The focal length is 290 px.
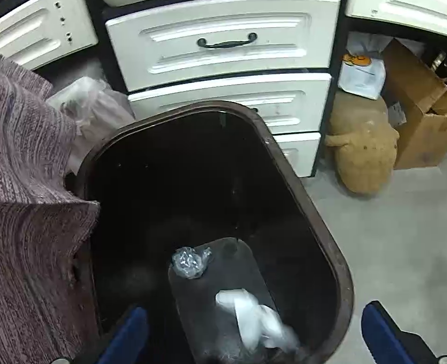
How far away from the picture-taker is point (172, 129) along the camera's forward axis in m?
0.34

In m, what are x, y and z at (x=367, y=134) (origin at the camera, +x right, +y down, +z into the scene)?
(0.390, -0.142, 0.716)

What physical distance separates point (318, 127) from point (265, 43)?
0.867 feet

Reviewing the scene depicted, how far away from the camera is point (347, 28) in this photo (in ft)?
1.60

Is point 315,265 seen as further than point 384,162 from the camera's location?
No

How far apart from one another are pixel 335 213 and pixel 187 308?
54.2 centimetres

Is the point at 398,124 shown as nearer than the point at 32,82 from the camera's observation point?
No

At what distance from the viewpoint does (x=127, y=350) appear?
8.4 cm

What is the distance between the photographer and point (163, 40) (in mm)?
483

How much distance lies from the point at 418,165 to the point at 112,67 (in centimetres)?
101.3

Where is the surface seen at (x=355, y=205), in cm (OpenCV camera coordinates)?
(40.6, 6.4, 82.0)

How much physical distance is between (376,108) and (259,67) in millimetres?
427

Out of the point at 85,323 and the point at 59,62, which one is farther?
the point at 59,62

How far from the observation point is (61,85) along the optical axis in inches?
21.07

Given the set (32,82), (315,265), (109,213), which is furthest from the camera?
(109,213)

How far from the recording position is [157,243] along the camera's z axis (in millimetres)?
464

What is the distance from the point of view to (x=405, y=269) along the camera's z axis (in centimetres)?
67.6

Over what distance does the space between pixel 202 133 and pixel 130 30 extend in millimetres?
288

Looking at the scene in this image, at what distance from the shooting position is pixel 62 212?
178mm

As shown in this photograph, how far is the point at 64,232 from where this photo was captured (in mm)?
192

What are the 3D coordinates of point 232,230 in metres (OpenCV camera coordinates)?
(0.015, 0.086, 0.511)

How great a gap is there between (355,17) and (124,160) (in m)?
0.50

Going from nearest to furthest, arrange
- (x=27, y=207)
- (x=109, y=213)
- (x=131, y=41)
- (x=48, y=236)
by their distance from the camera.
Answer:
1. (x=27, y=207)
2. (x=48, y=236)
3. (x=109, y=213)
4. (x=131, y=41)
